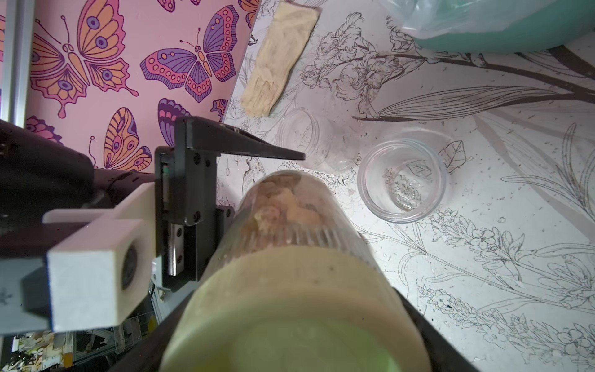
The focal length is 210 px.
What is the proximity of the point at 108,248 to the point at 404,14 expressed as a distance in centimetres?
25.2

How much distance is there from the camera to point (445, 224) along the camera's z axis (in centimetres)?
26.5

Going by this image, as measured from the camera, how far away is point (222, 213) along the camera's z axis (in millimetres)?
174

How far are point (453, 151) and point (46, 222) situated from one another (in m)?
0.360

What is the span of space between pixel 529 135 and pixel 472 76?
0.290 ft

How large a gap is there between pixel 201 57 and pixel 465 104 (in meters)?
0.621

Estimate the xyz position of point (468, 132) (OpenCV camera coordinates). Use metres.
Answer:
(0.216, -0.057, 0.257)

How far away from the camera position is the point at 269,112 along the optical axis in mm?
494

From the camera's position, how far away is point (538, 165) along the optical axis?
217 mm

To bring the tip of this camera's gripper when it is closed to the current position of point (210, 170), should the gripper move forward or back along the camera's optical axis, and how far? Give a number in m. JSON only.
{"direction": "forward", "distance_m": 0.064}

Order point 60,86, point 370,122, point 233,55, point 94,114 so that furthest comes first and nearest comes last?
point 233,55 → point 94,114 → point 60,86 → point 370,122

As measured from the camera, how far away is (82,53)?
443 mm

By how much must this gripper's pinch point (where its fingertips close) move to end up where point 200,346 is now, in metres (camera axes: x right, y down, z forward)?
(-0.025, -0.010, -0.040)

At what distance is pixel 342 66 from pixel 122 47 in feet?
1.638

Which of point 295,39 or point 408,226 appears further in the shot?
point 295,39

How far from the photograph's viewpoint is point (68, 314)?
0.071 m

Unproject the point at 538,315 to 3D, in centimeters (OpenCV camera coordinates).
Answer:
(24.8, 12.5, 21.0)

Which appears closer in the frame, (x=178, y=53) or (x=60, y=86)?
(x=60, y=86)

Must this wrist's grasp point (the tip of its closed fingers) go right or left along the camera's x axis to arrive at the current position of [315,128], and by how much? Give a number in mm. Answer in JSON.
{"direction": "right", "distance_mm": 27}

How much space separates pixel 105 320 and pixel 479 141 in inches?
13.78

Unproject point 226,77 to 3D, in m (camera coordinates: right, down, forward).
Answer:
(-0.208, -0.305, 0.656)

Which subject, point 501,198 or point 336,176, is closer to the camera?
point 501,198

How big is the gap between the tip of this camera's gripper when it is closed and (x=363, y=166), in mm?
171

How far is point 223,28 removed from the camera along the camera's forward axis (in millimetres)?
591

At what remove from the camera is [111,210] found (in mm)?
101

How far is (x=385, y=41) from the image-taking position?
330mm

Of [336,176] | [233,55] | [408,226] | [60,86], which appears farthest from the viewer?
[233,55]
